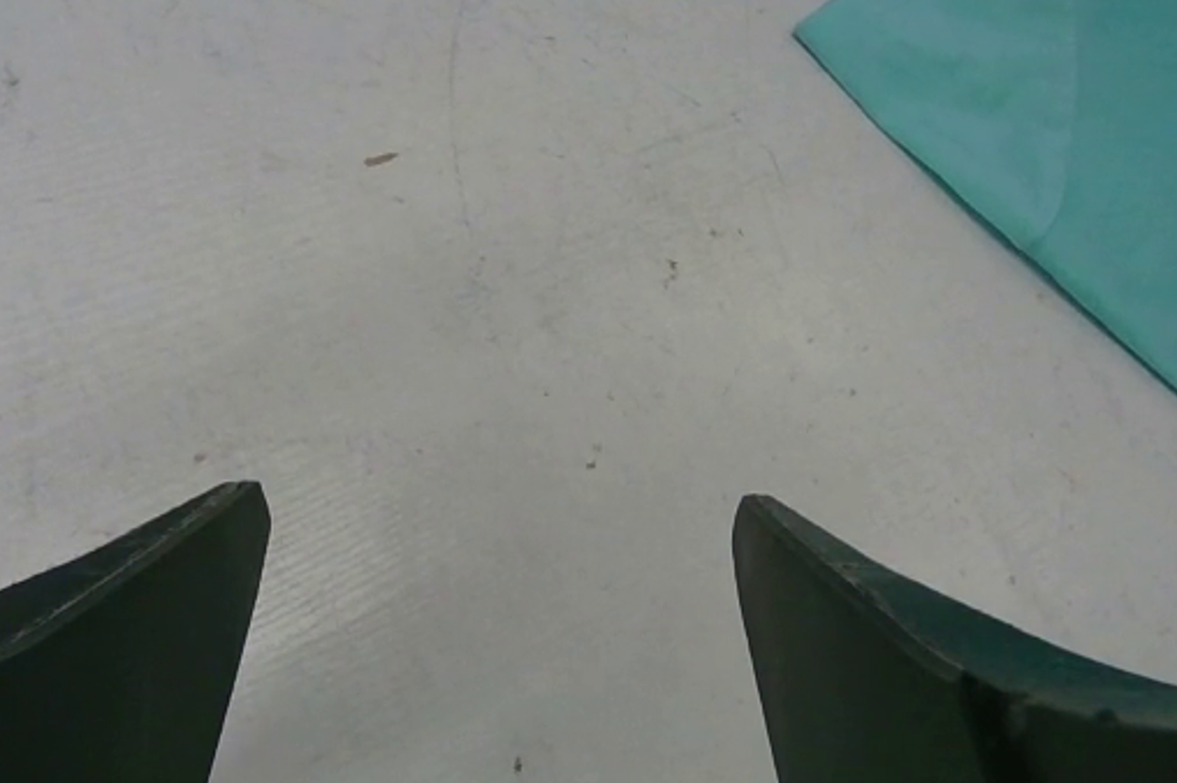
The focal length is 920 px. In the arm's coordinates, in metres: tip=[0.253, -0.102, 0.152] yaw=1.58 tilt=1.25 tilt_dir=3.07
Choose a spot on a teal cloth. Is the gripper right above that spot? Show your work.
Teal cloth: pixel (1073, 72)
Spot straight below the gripper: (405, 616)
Gap right in the image ≈ 0.297 m
Gap up in the image ≈ 0.261 m
Image right, in the arm's axes = (cos(yaw), sin(yaw)) = (cos(1.58), sin(1.58)) = (-0.009, 1.000)
Image up, in the arm's axes = (-sin(yaw), cos(yaw)) = (-1.000, -0.009)
Move = gap right × image right + gap up × image up = 0.297 × (-0.009, 1.000) + 0.261 × (-1.000, -0.009) = (-0.264, 0.295) m
Target = tip + move = (0.253, -0.102) + (-0.264, 0.295) = (-0.011, 0.193) m
Length of the move = √((-0.264)² + 0.295²) = 0.396 m
Lined up (within 0.02 m)? 0.396 ≥ 0.02, so no
